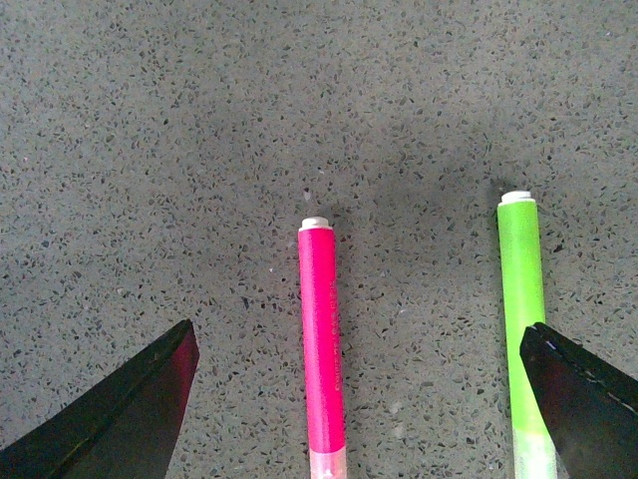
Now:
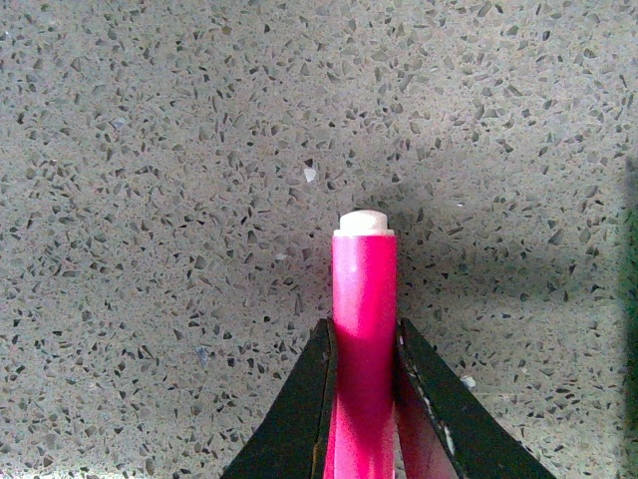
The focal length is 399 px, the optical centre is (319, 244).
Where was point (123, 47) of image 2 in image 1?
[203, 131]
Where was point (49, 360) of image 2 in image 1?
[157, 308]
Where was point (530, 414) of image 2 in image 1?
[442, 332]
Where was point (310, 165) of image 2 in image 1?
[306, 190]
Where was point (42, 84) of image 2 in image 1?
[159, 153]
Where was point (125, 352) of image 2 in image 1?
[201, 301]
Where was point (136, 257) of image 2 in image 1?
[208, 246]
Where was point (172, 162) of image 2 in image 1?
[230, 192]
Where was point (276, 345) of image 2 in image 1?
[288, 294]
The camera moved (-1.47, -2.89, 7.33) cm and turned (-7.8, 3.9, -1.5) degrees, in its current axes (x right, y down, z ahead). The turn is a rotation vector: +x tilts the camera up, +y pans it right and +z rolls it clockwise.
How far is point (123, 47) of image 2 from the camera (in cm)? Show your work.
Match in image 1: (203, 131)
Lens distortion: small
Without the rotation = (203, 131) rotated by (7.8, -3.9, 1.5) degrees = (170, 62)
Shift in x = 170 - 123 = 47 px
Pixels from centre = 170 - 319 = -149 px
Depth = (focal length × move right - pixels from centre × move ahead) / shift = (399 × (-1.47) - (-149) × 7.33) / 47 = (-586.53 - (-1092.17)) / 47 = 505.64 / 47 = 10.8 cm
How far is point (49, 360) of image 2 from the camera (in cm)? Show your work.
Match in image 1: (157, 308)
Lens distortion: small
Without the rotation = (157, 308) rotated by (7.8, -3.9, 1.5) degrees = (126, 250)
Shift in y = 250 - 360 = -110 px
Pixels from centre = 250 - 244 = 6 px
Depth = (focal length × move down - pixels from centre × move ahead) / shift = (399 × (-2.89) - 6 × 7.33) / (-110) = (-1153.11 - 43.98) / (-110) = -1197.09 / (-110) = 10.9 cm
